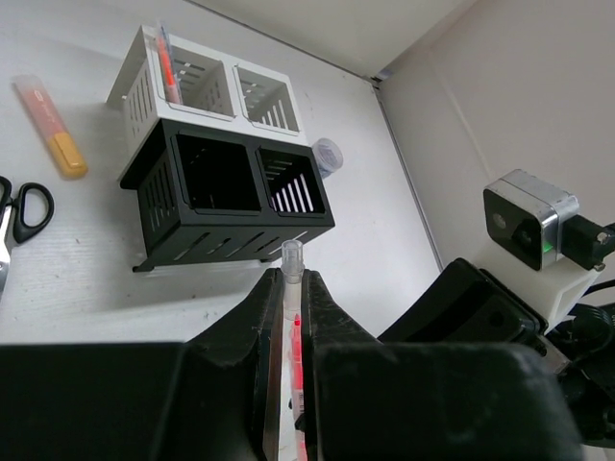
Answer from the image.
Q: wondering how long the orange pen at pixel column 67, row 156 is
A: approx. 12 cm
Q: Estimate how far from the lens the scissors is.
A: approx. 34 cm
